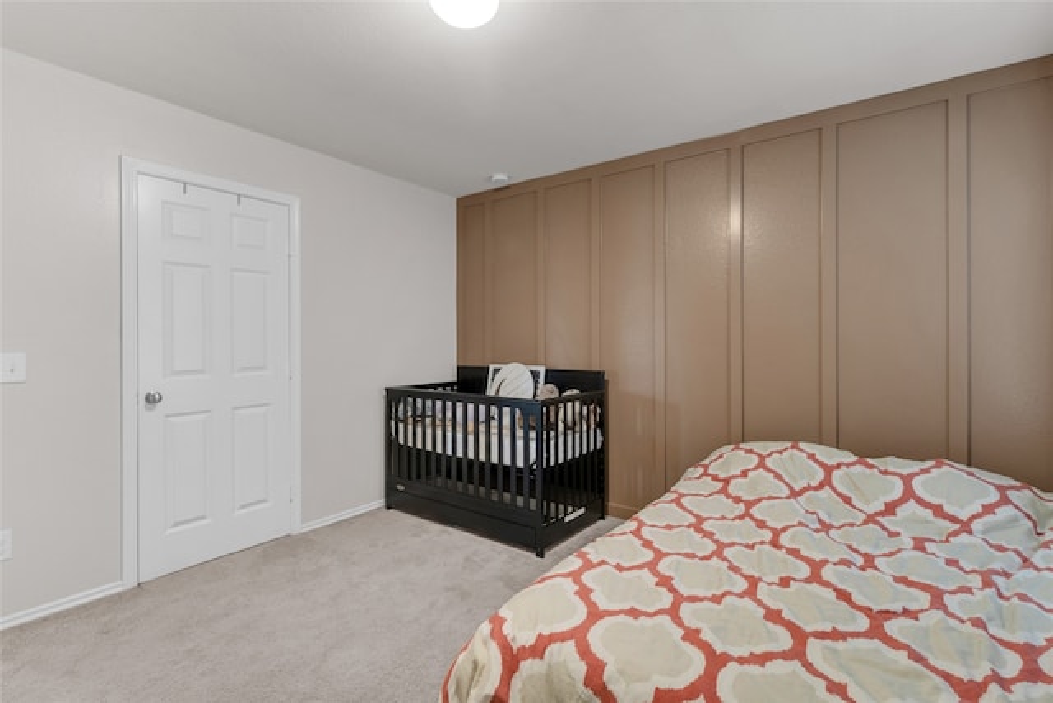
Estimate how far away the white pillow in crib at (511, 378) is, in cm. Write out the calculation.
Opposite edges: (487, 388), (535, 388)
Real size ≈ 33.0 cm
Size in the image = 535 - 487 = 48 px
Focal length ≈ 500 px
Distance from the camera = focal length · real size / size in the image = 500 · 33.0 / 48 = 343.8 cm
